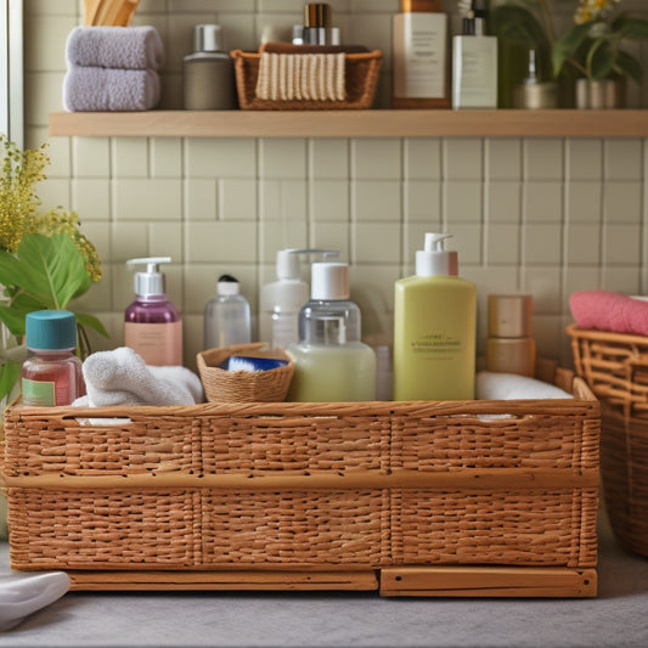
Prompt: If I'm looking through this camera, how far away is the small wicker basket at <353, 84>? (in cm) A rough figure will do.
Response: 159cm from the camera.

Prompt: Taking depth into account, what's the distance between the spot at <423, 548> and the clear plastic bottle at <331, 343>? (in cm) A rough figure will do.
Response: It comes to 22cm.

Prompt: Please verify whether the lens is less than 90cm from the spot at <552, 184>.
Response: Nope

